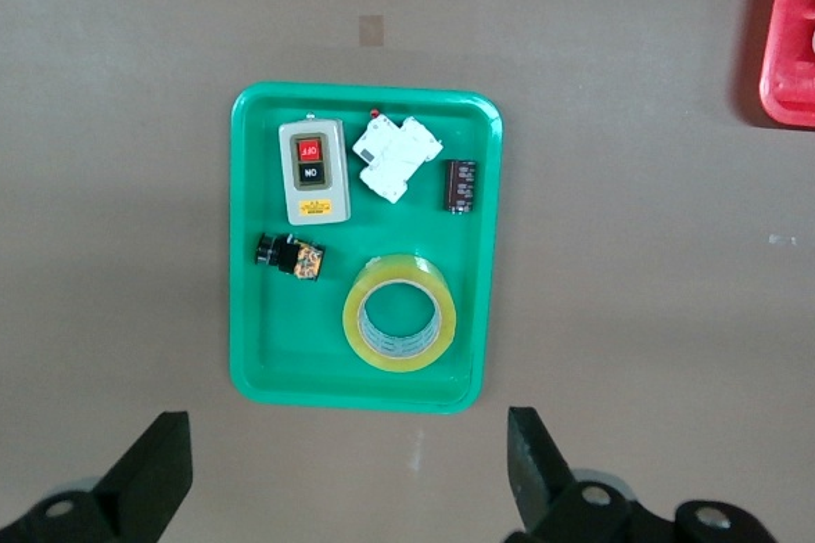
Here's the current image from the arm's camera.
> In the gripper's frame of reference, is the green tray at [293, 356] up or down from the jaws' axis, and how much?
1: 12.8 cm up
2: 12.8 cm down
2
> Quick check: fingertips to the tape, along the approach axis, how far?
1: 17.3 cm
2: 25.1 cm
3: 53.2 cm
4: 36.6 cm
4
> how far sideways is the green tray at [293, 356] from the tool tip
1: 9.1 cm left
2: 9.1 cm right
1
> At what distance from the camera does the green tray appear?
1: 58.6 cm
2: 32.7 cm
1
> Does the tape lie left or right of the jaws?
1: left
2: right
2
